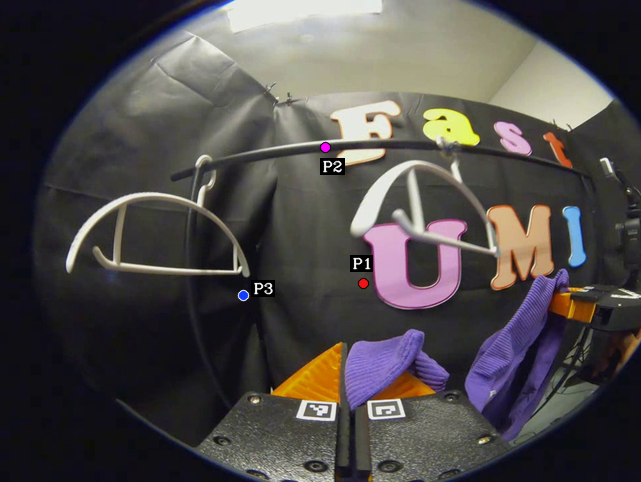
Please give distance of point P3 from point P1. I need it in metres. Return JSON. {"result_m": 0.33}
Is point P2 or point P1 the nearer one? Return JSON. {"result": "point P2"}
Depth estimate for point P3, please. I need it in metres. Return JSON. {"result_m": 0.52}
